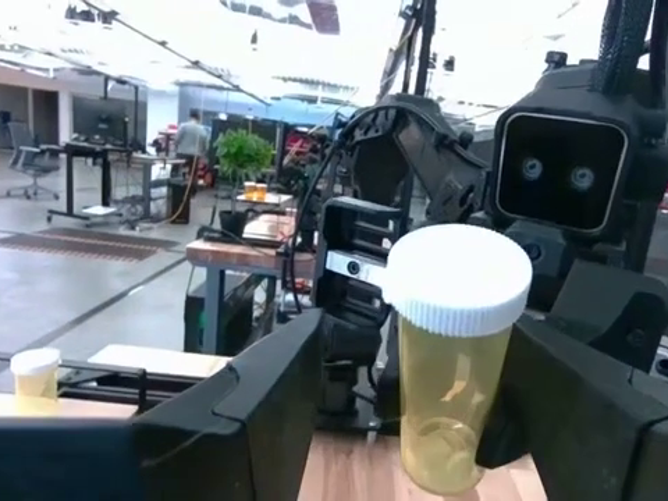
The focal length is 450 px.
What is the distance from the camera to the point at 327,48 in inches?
183.17

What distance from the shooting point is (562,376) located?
0.249 ft

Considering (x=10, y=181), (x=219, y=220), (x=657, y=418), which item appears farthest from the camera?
(x=10, y=181)

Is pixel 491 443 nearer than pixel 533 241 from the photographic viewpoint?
Yes

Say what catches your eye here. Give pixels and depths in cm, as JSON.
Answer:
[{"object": "yellow medicine bottle", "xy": [450, 383], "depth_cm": 9.0}]

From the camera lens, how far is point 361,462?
552 millimetres

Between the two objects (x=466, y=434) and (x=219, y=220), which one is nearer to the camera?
(x=466, y=434)

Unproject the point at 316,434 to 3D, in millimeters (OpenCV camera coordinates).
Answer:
(-22, 247, 605)

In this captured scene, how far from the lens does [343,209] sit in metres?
0.18

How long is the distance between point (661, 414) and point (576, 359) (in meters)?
0.02

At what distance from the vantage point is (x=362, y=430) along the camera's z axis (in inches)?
23.29

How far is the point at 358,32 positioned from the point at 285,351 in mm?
4994

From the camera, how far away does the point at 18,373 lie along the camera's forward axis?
0.32 metres

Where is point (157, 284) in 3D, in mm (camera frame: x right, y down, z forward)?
(-1284, 252, 3462)

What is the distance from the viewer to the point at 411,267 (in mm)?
86

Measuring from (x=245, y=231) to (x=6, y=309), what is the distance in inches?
74.28

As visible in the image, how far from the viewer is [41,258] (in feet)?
12.53

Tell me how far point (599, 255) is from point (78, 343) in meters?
2.77
